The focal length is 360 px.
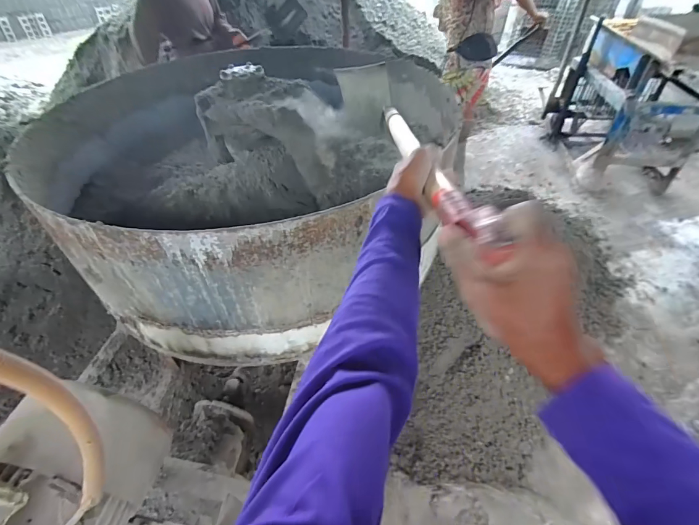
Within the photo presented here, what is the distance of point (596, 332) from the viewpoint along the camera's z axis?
1782 millimetres

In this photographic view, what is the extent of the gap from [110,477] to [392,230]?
582 millimetres

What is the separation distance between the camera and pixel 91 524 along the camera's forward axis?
0.500 meters

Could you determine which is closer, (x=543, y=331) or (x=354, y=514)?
(x=354, y=514)

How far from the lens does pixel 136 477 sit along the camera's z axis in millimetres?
585

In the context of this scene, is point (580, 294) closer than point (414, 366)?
No

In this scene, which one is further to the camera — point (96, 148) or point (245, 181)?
point (96, 148)

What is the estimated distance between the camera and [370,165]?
0.914 meters

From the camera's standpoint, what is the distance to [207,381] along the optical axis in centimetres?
146.6

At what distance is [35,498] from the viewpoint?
1.568ft

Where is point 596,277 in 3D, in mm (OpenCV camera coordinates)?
(1389, 83, 2037)

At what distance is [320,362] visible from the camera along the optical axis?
302 mm

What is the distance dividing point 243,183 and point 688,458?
1.102m

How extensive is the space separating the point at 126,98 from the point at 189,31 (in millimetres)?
918

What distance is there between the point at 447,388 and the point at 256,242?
3.162 feet

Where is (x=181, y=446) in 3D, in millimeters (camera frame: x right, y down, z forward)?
(-487, 531, 1010)

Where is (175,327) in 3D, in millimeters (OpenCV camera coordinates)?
(-484, 181, 970)

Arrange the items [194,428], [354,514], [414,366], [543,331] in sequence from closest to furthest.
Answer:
[354,514]
[543,331]
[414,366]
[194,428]

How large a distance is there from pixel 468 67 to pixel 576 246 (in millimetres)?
1290

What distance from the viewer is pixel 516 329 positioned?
0.264 m

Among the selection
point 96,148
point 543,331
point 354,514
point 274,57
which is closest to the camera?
point 354,514

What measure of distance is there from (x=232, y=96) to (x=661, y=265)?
8.280ft

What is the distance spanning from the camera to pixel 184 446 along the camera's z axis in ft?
3.316
